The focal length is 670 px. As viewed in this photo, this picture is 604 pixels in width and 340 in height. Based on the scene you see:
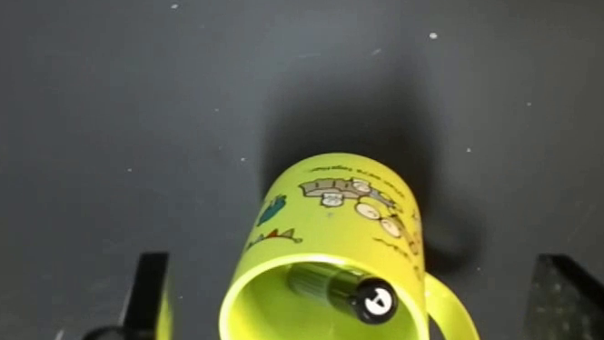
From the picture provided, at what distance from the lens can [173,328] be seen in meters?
0.42

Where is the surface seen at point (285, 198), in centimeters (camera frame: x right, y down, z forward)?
(-0.8, 1.4, 31.5)

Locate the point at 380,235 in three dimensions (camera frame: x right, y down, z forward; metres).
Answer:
(0.032, 0.028, 0.285)

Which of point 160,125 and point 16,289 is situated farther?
point 16,289

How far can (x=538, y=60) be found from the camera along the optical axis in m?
0.32

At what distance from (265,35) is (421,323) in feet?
0.50

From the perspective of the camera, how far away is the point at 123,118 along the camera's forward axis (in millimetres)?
353

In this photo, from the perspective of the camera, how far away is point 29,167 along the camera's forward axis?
0.37 meters

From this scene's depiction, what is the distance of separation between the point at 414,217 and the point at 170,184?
13.4 centimetres

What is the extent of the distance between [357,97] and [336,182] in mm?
46

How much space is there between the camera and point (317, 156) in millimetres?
348

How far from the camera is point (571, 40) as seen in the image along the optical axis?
310mm

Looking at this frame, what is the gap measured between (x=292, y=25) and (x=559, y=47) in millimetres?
119

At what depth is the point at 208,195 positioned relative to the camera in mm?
368

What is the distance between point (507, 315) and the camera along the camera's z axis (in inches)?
15.03

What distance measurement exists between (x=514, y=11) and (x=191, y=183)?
0.18 meters

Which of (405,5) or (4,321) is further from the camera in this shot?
(4,321)

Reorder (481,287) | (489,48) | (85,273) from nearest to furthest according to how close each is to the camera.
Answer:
(489,48) < (481,287) < (85,273)

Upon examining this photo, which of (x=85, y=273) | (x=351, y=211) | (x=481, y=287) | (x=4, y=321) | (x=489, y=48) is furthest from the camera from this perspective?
(x=4, y=321)

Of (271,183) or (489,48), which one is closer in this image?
(489,48)

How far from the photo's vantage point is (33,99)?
13.92 inches

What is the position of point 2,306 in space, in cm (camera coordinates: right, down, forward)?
(-20.2, 9.2, 42.8)

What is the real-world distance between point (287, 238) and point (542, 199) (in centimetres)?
14.4
